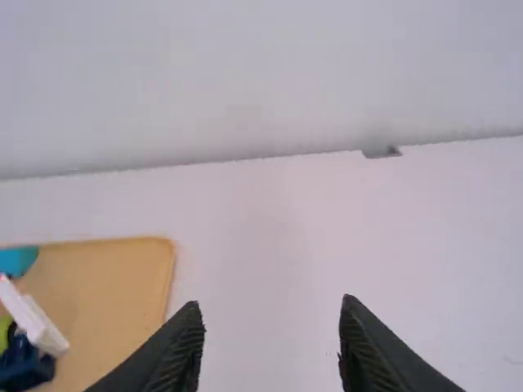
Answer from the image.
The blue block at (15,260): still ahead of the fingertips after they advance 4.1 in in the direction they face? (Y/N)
Y
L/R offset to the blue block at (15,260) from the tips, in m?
left: 0.300
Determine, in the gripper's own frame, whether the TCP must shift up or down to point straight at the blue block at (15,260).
down
